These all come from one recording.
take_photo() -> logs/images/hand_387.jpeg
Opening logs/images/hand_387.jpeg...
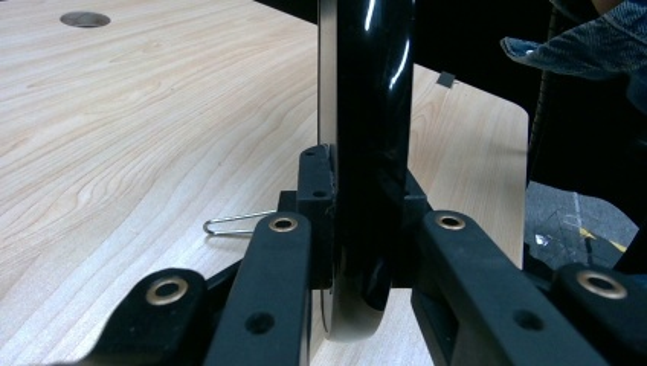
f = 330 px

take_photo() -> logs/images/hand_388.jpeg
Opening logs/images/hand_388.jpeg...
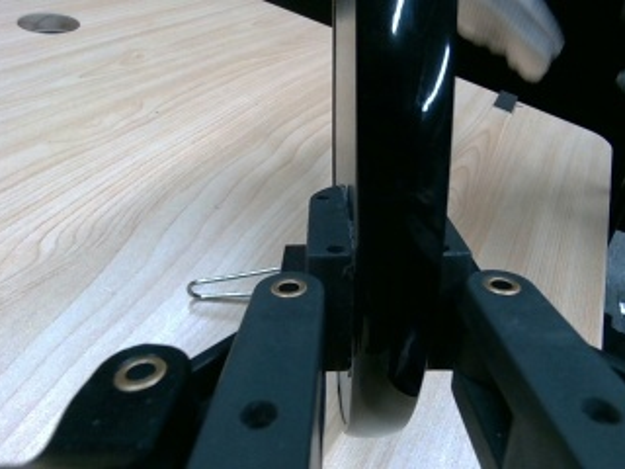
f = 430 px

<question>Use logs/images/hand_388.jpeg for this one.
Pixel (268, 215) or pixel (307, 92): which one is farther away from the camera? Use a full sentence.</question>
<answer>Out of pixel (268, 215) and pixel (307, 92), the one further from the camera is pixel (307, 92).</answer>
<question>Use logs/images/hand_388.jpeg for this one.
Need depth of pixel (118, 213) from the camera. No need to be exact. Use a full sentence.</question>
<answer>From where the picture was taken, pixel (118, 213) is about 25 cm away.</answer>
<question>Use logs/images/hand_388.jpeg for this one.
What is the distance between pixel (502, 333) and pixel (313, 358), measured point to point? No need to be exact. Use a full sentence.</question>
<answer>From pixel (502, 333) to pixel (313, 358) it is 3 cm.</answer>
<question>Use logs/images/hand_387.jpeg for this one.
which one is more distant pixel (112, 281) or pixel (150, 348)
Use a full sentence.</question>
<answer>Seen from the camera, of pixel (112, 281) and pixel (150, 348) the further one is pixel (112, 281).</answer>
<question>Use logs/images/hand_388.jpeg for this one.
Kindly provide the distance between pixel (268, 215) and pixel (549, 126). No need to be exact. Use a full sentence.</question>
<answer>The distance from pixel (268, 215) to pixel (549, 126) is 33 cm.</answer>
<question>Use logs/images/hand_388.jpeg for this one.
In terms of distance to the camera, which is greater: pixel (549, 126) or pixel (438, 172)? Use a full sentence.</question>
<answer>Of pixel (549, 126) and pixel (438, 172), the more distant from the viewpoint is pixel (549, 126).</answer>
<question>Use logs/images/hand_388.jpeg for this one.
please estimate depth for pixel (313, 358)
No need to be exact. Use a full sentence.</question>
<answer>In camera coordinates, pixel (313, 358) has a depth of 6 cm.</answer>
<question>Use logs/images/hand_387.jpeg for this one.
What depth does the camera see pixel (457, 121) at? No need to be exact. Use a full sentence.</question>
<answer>In camera coordinates, pixel (457, 121) has a depth of 38 cm.</answer>
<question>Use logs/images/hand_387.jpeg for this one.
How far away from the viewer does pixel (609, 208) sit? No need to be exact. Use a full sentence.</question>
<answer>Pixel (609, 208) sits 129 cm from the camera.</answer>
